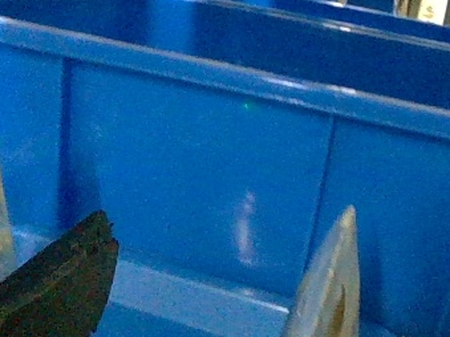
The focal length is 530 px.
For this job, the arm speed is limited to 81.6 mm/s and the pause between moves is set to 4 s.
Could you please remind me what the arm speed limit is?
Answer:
81.6 mm/s
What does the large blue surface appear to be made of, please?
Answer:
It appears to be made of smooth, slightly shiny plastic.
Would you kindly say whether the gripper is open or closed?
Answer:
It is open.
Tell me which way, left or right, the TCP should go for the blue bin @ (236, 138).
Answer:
Easy: left.
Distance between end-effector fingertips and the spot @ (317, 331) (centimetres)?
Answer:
8.4 cm from the fingertips.
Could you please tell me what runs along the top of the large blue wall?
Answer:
A raised blue rim runs along the top of the wall.
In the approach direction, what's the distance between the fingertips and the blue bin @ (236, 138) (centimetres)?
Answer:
Around 21.7 cm to go.
